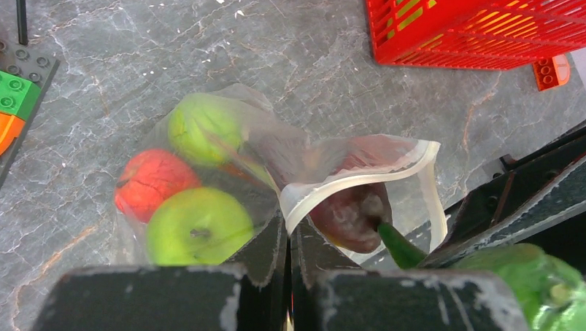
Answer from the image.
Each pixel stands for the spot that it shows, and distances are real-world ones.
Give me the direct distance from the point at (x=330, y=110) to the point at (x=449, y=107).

19.5 cm.

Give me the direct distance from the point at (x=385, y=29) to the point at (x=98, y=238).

38.7 cm.

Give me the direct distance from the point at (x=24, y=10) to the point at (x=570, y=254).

41.8 cm.

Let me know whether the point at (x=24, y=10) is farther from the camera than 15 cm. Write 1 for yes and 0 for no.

1

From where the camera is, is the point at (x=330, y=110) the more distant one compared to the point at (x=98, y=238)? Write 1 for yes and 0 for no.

1

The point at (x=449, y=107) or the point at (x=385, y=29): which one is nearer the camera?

The point at (x=385, y=29).

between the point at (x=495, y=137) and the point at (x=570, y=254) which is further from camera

The point at (x=495, y=137).

